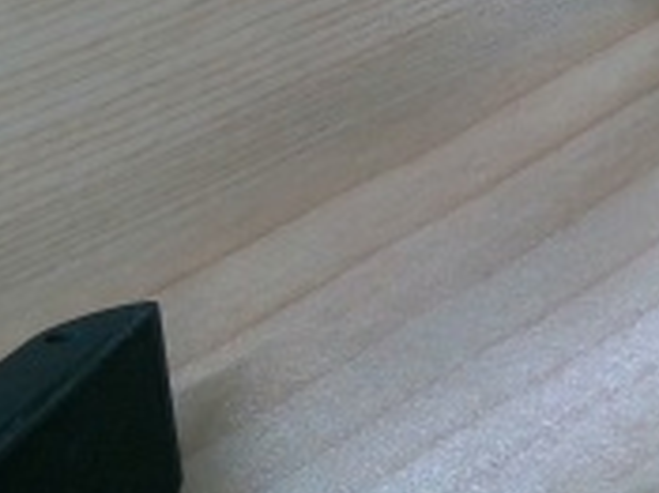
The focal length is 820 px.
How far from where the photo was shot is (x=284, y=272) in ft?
0.459

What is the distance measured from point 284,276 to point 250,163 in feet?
0.078

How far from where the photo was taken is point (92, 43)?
17.0 cm

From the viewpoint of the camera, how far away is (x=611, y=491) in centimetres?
11.4

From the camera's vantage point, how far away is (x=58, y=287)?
14.6 cm

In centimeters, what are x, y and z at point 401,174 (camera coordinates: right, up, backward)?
(1.3, 1.2, -14.5)

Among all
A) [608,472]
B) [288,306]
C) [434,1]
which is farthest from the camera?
[434,1]

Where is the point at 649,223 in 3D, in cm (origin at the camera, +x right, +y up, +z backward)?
(5.4, 0.4, -13.2)

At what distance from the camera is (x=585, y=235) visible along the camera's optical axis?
0.134 metres

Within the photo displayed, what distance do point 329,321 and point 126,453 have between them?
52 mm

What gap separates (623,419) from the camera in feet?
0.388

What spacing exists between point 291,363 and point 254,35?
68 mm

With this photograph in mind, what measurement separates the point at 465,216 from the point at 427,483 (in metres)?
0.046

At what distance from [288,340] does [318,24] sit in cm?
6.6

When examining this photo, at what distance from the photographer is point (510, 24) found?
0.157 metres

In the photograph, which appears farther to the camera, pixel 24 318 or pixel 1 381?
pixel 24 318

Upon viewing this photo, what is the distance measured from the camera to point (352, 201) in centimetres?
14.4

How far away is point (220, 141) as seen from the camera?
155mm

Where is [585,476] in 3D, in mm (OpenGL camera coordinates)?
(38, -34, -115)

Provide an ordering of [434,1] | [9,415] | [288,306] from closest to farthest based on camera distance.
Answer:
1. [9,415]
2. [288,306]
3. [434,1]

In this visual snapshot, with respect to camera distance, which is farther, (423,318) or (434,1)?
(434,1)

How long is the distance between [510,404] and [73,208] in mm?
83
